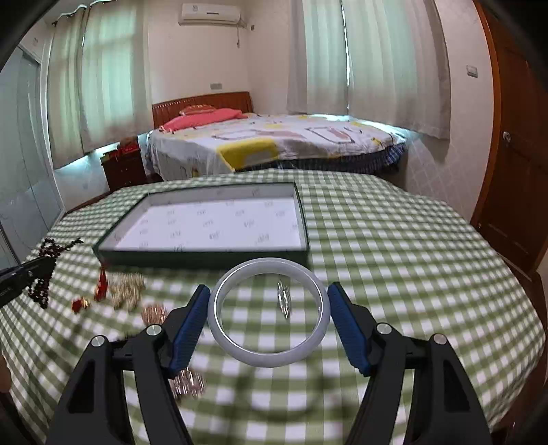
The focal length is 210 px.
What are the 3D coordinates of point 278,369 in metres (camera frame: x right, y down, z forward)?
(0.009, 0.113, 0.151)

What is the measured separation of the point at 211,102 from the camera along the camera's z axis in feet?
7.435

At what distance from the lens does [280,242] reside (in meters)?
0.295

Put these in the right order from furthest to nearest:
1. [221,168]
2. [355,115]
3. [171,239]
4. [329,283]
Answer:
[355,115] → [221,168] → [171,239] → [329,283]

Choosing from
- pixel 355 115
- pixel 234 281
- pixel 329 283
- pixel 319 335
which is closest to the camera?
pixel 319 335

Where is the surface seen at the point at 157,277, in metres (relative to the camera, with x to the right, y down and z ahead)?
(-0.147, 0.057, 0.248)

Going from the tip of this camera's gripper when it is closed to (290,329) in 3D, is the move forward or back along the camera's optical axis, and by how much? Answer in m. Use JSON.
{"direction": "forward", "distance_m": 0.055}

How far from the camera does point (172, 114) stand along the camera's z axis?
2.040 metres

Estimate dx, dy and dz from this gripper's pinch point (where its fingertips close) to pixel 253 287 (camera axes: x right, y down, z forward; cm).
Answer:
(-1.6, 2.3, 10.3)

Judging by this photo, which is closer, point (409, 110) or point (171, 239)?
point (171, 239)

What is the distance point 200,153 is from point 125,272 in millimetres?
559

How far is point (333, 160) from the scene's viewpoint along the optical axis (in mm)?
880

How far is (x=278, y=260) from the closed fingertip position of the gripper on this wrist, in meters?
0.022

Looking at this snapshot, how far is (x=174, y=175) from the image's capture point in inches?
43.79

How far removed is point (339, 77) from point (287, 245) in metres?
1.836

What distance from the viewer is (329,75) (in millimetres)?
1404

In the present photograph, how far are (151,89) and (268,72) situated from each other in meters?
1.450

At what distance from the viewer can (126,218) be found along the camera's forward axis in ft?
1.118

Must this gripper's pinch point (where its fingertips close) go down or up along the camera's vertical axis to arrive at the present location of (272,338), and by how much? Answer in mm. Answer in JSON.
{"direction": "down", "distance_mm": 59}

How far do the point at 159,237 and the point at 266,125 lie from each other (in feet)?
3.460

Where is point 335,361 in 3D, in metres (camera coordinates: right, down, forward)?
(0.059, 0.110, 0.151)

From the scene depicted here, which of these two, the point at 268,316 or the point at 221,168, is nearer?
the point at 268,316

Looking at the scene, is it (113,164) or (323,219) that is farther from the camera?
(113,164)

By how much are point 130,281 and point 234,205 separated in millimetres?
239

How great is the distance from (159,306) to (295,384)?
0.540 ft

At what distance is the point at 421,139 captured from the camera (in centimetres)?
112.9

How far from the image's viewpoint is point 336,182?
53.5 cm
